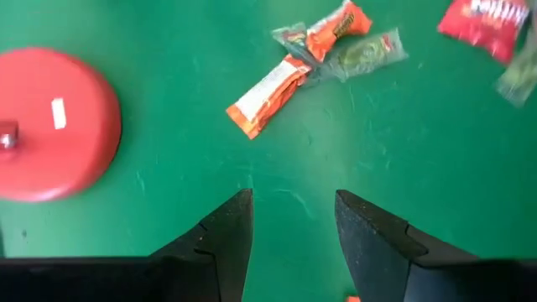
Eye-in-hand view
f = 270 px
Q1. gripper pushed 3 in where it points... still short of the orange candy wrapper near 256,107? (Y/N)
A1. Y

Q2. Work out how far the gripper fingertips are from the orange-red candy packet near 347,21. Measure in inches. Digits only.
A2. 8.7

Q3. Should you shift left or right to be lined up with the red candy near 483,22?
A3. right

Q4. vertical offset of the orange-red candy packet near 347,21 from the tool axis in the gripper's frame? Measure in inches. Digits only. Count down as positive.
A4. -3.4

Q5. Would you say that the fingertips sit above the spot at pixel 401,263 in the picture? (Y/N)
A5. Y

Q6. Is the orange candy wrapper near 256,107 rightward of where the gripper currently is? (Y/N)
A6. N

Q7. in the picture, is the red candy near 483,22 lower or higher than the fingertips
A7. higher

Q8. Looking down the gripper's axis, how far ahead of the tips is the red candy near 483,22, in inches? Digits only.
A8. 8.0

